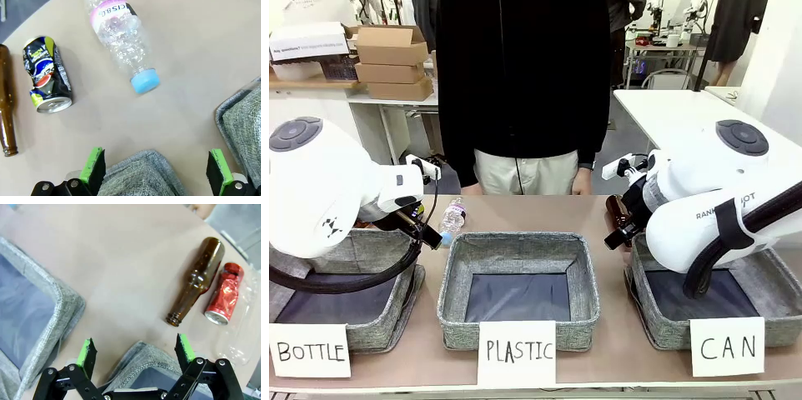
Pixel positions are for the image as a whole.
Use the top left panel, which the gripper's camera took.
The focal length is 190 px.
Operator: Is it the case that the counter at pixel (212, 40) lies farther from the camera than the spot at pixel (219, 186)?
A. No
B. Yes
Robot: B. Yes
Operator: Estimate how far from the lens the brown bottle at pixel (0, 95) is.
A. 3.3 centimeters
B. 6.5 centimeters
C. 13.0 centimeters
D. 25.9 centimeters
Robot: D. 25.9 centimeters
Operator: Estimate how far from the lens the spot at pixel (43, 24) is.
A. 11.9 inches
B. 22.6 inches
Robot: A. 11.9 inches
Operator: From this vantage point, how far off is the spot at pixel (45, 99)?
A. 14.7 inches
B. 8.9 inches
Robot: B. 8.9 inches
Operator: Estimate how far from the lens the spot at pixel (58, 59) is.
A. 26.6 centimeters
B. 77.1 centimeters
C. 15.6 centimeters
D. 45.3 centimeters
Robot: A. 26.6 centimeters
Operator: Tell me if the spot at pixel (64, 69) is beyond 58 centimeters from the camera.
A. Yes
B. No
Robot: B. No
